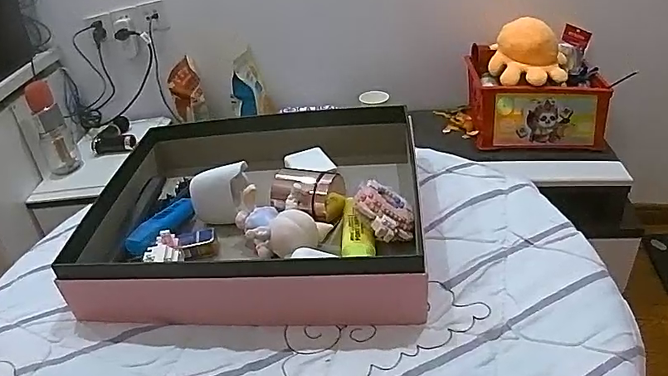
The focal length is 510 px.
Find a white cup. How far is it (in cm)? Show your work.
Pixel: (216, 189)
Edges: (218, 167), (218, 224)
Span in the image = 224 - 167 = 57 px
Physical span ≈ 5.2 cm
Depth = focal length · physical span / span in the image = 510 · 5.2 / 57 = 46.5 cm
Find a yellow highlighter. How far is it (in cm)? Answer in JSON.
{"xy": [358, 233], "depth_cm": 40.3}
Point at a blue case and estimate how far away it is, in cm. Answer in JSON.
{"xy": [157, 225], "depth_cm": 44.1}
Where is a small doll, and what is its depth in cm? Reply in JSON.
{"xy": [285, 229], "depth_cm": 39.2}
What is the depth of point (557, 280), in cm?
34.0
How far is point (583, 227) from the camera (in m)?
0.987
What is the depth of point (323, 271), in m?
0.330
